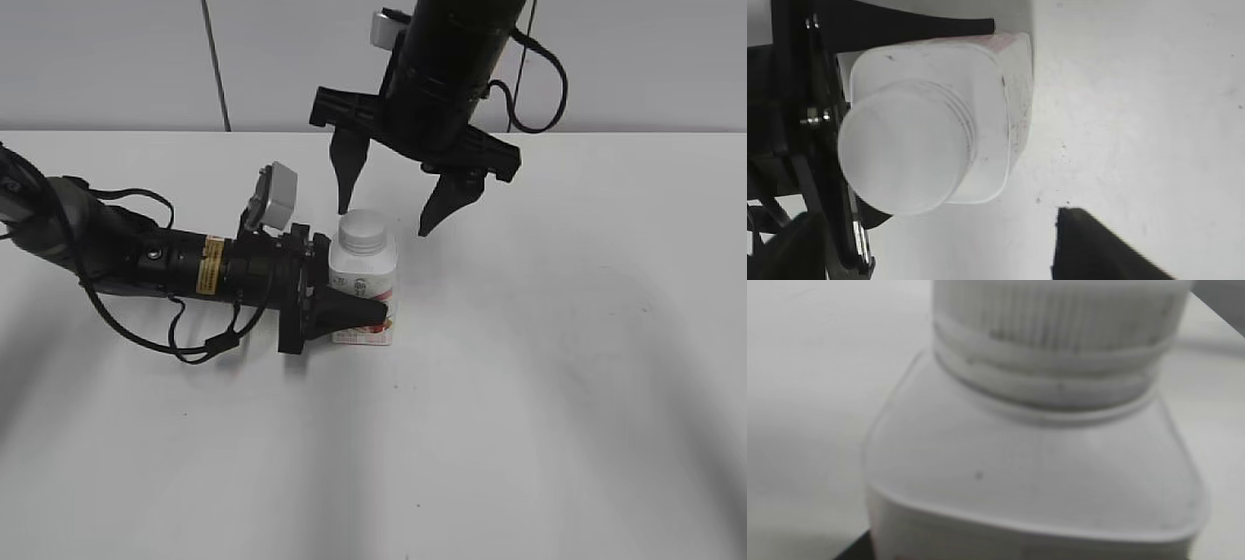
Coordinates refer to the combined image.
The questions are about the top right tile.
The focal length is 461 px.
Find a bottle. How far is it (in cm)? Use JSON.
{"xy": [995, 118], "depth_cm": 16.1}
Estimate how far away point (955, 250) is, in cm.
30.8
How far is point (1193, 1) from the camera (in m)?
0.215
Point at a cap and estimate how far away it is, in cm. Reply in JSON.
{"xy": [903, 146], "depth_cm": 14.3}
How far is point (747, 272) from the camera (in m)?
0.088
